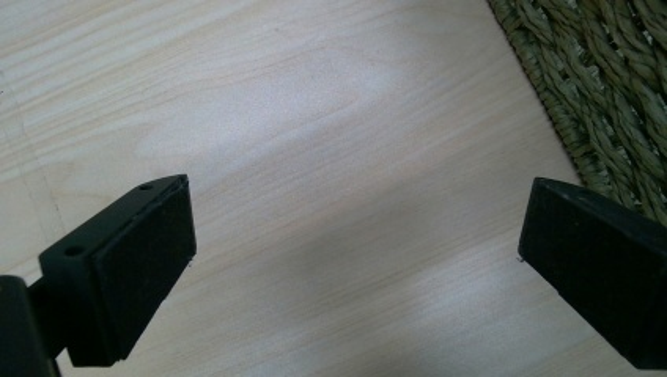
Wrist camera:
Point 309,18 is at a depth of 148 mm.
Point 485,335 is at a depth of 134 mm.
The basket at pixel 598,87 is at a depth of 111 mm.
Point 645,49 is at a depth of 93 mm.
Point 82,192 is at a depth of 147 mm.
